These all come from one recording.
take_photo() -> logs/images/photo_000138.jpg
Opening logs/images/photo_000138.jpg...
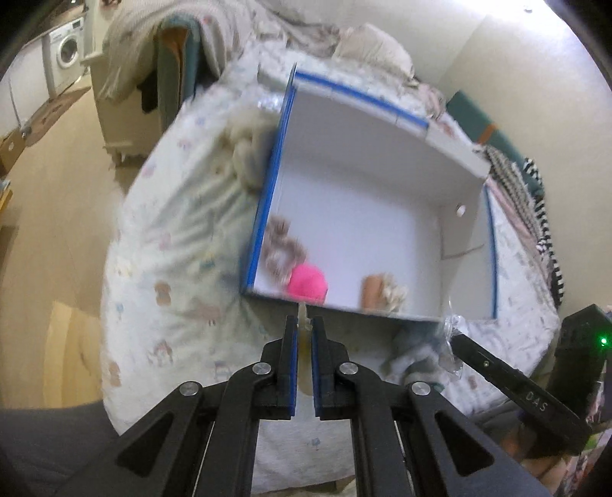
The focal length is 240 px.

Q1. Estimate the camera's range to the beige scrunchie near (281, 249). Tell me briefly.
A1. 29.0 cm, roughly.

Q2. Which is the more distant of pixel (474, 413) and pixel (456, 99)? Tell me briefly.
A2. Pixel (456, 99) is the more distant one.

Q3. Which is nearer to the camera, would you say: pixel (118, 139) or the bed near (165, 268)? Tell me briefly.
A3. Pretty sure it's the bed near (165, 268).

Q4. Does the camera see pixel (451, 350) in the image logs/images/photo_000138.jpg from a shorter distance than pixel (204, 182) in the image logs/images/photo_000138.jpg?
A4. yes

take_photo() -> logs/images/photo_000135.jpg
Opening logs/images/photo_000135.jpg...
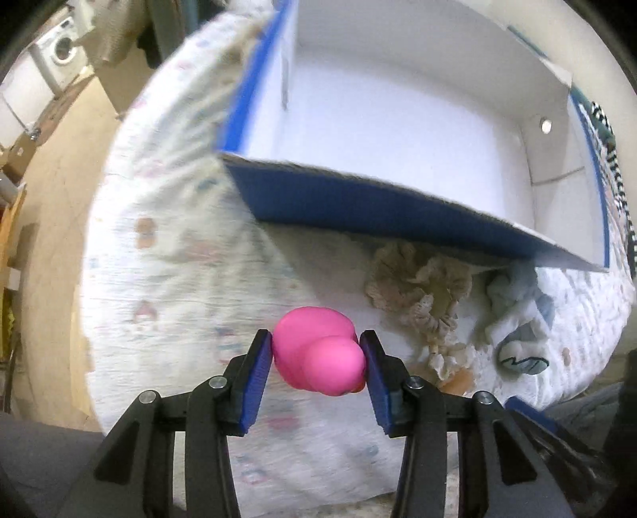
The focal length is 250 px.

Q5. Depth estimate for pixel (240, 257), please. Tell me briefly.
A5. Maybe 17.0 cm.

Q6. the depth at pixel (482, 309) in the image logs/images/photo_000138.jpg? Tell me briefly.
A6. The camera is 28.2 cm from pixel (482, 309) in the image logs/images/photo_000138.jpg.

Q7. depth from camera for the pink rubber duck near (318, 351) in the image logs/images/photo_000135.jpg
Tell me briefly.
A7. The depth is 9.6 cm.

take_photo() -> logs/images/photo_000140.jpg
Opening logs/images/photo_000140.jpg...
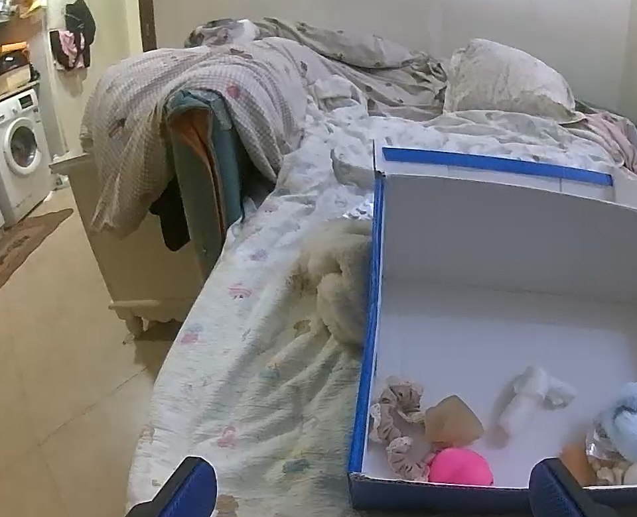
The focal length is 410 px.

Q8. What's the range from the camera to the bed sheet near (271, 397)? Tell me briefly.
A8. It's about 33.4 cm away.

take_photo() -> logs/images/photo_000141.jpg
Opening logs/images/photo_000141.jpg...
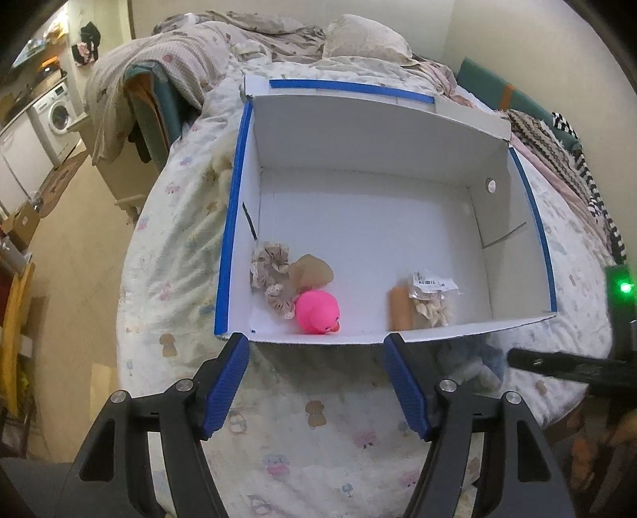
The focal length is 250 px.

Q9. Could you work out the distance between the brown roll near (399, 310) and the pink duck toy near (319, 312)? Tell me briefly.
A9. About 9.8 cm.

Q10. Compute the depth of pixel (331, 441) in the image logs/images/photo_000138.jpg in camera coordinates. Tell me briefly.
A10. Looks like 21.9 cm.

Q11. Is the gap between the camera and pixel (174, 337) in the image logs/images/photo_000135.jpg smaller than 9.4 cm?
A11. no

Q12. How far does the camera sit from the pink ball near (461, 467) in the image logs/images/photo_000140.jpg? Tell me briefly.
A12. The pink ball near (461, 467) in the image logs/images/photo_000140.jpg sits about 23.9 cm away.

